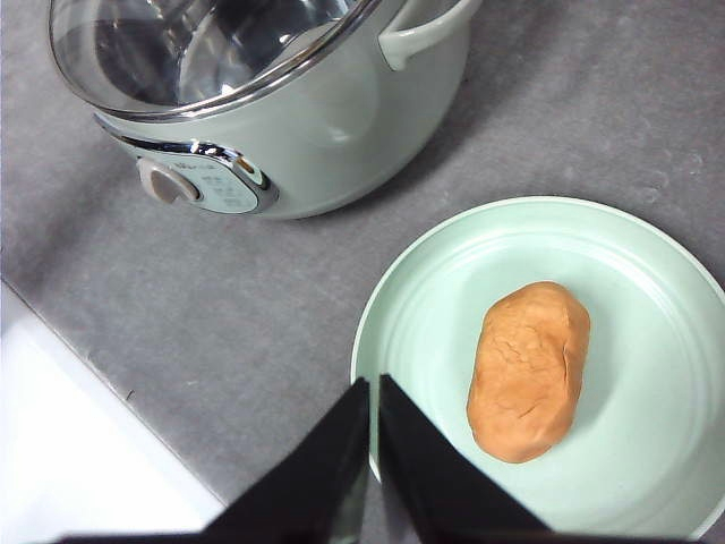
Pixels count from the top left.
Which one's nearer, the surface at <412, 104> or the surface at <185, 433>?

surface at <412, 104>

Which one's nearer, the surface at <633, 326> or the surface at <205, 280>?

surface at <633, 326>

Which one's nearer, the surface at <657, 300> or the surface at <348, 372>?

surface at <657, 300>

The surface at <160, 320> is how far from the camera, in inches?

15.2

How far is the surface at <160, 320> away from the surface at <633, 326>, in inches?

12.6

